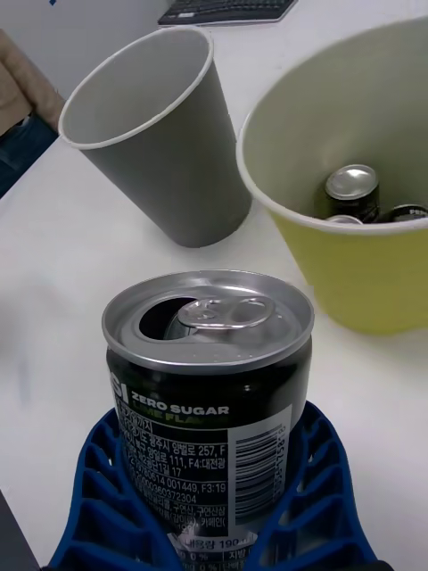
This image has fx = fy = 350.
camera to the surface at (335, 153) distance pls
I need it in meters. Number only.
0.367
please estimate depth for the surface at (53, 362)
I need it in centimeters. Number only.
53.8
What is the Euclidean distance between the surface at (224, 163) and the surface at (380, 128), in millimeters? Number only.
182
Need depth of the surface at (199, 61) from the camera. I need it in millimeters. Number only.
426
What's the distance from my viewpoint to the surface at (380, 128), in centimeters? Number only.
34.3
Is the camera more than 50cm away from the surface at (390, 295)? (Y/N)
N.
